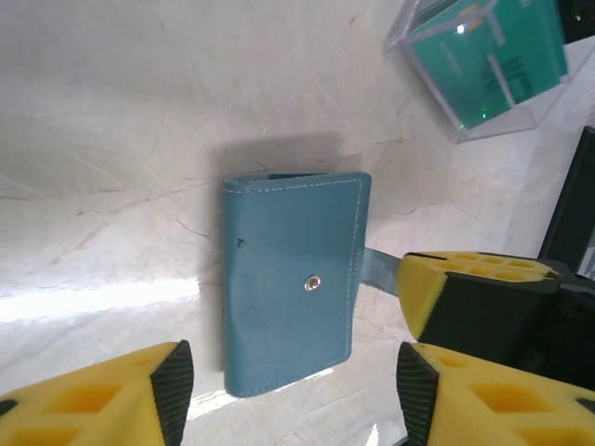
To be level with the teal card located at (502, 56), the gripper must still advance 144 mm.
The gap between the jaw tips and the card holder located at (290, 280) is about 72 mm.
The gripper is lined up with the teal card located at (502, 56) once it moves 111 mm to the right and 68 mm up.
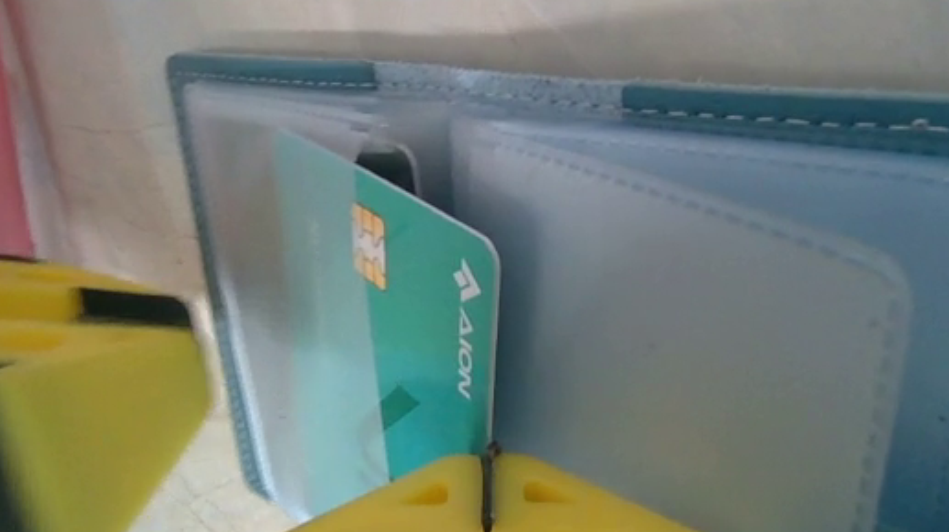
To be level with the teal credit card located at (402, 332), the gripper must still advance 18 mm.
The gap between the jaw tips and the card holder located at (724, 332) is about 36 mm.
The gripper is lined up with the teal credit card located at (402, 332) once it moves 12 mm to the left and 13 mm up.
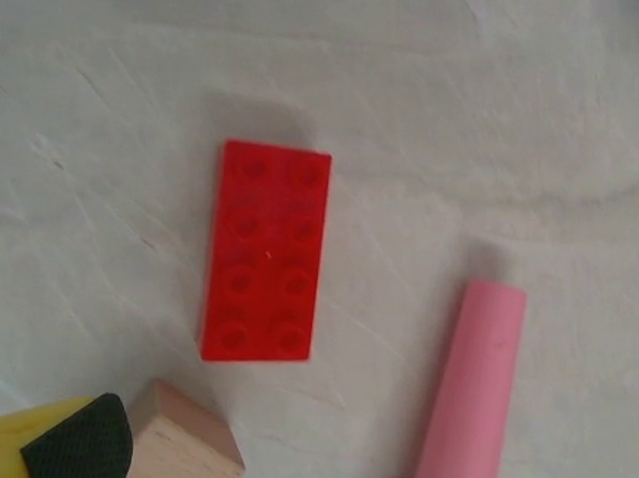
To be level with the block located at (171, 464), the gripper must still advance 34 mm.
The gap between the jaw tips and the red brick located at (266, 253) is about 84 mm.
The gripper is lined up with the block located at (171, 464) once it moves 60 mm to the left and 50 mm down.
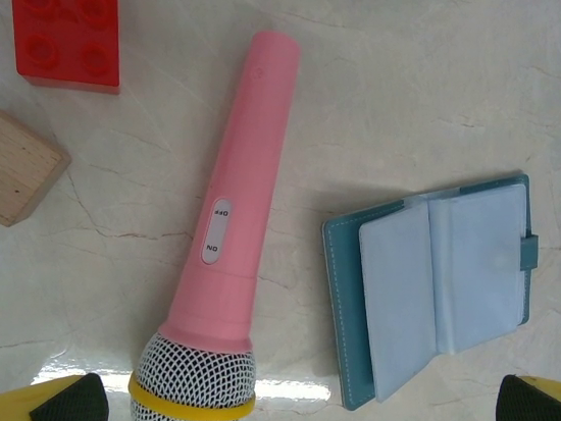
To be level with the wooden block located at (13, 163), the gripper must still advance 58 mm.
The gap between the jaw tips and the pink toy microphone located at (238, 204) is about 90 mm.
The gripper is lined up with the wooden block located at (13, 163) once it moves 92 mm to the left and 40 mm up.
